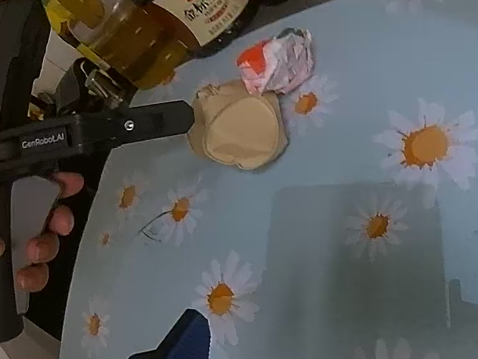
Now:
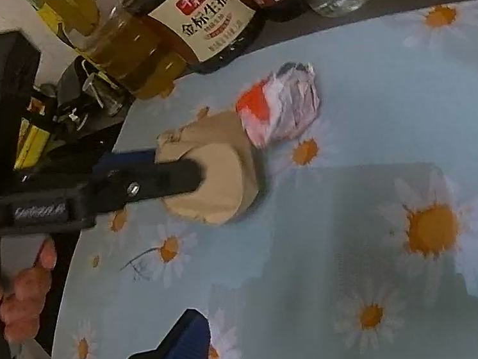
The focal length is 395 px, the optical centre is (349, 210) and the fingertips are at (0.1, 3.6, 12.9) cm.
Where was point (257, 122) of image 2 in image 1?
[254, 75]
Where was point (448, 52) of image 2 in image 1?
[426, 10]
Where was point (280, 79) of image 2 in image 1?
[278, 41]
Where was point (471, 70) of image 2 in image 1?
[447, 21]
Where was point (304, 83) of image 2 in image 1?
[299, 45]
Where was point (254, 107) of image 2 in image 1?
[252, 62]
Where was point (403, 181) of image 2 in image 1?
[395, 111]
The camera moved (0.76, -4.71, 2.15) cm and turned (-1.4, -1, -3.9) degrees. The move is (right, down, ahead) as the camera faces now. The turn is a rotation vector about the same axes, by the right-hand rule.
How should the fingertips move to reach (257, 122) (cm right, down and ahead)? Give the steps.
In image 1: (254, 75)
Lens distortion: too large to triangulate
Estimated depth ~ 22.6 cm
Right of the camera ~ -5.5 cm
Down from the camera ~ -5.2 cm
Offset = (right, down, depth) - fingertips = (-5.5, -5.2, 22.6) - (0.1, 3.6, 12.9) = (-5.6, -8.8, 9.7) cm
Would closing now pinch that exact spot? no
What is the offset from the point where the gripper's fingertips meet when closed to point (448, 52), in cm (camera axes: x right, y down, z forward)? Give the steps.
In image 1: (426, 10)
Lens distortion: too large to triangulate
Estimated depth ~ 23.1 cm
Right of the camera ~ 6.3 cm
Down from the camera ~ -10.0 cm
Offset = (right, down, depth) - fingertips = (6.3, -10.0, 23.1) - (0.1, 3.6, 12.9) = (6.2, -13.6, 10.2) cm
Would closing now pinch that exact spot? no
